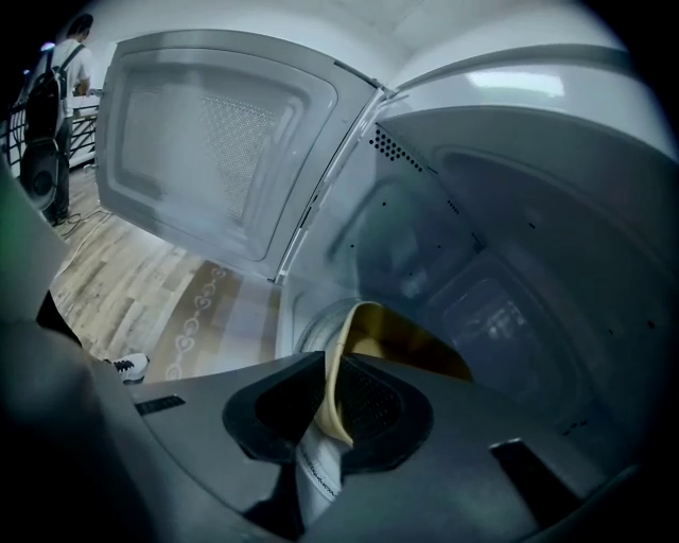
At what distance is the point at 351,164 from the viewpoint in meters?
0.130

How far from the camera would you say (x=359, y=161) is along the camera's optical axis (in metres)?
0.128

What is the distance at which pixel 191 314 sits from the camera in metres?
0.147

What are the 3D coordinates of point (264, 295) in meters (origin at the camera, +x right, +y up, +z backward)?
(-0.102, -0.032, -0.211)

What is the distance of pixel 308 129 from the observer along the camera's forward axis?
0.106 m

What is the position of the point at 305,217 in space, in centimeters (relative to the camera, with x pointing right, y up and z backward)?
(-3.5, 5.8, -16.4)

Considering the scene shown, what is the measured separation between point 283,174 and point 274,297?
158 millimetres

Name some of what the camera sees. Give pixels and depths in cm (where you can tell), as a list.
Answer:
- open door [223, 139]: 10.3 cm
- yellowish container [399, 345]

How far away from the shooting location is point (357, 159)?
12.7 cm

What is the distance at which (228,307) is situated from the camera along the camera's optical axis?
0.178 metres

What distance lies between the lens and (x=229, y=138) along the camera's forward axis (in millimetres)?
104

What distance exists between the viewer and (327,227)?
0.175 metres
